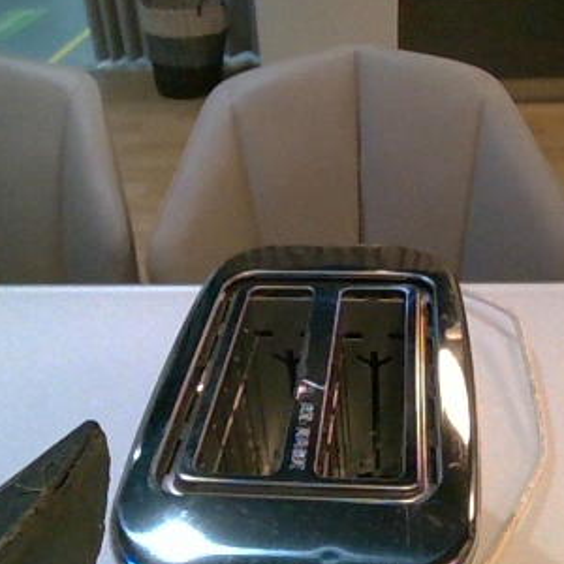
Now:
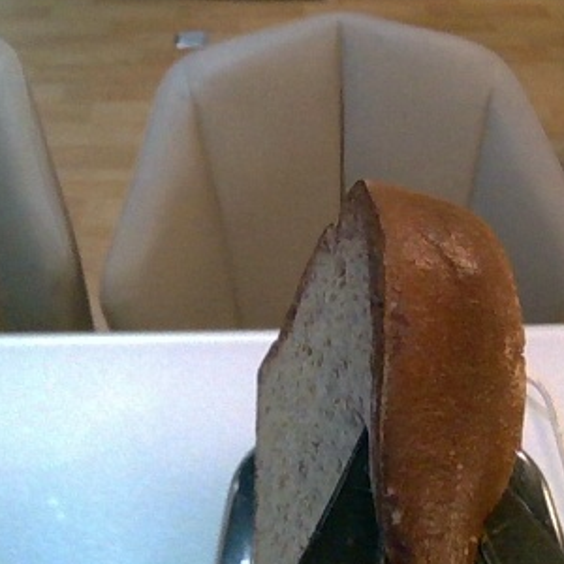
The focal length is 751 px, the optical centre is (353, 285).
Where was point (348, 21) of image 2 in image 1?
[364, 50]
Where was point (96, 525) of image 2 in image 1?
[122, 404]
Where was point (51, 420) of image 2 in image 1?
[96, 338]
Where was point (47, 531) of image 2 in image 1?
[83, 406]
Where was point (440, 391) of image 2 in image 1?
moved
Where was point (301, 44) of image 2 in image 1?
[322, 67]
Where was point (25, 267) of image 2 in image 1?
[89, 247]
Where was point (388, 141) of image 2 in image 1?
[396, 147]
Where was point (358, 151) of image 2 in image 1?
[371, 157]
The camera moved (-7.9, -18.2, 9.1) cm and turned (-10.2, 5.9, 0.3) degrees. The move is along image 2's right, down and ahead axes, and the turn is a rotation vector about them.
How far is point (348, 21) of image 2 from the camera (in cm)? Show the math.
In image 1: (364, 50)
Lens distortion: small
Without the rotation = (364, 50) rotated by (10.2, -5.9, -0.3) degrees = (282, -109)
Shift in y = -109 − 21 = -130 px
Pixels from centre = -109 − 285 = -394 px
Depth = (focal length × move down − pixels from centre × move ahead) / shift = (751 × (-18.2) − (-394) × 9.1) / (-130) = (-13668.2 − (-3585.4)) / (-130) = -10082.8 / (-130) = 77.6 cm
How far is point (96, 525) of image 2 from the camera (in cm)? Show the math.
In image 1: (122, 404)
Lens distortion: small
Without the rotation = (122, 404) rotated by (10.2, -5.9, -0.3) degrees = (38, 273)
Shift in y = 273 − 525 = -252 px
Pixels from centre = 273 − 285 = -12 px
Depth = (focal length × move down − pixels from centre × move ahead) / shift = (751 × (-18.2) − (-12) × 9.1) / (-252) = (-13668.2 − (-109.2)) / (-252) = -13559 / (-252) = 53.8 cm
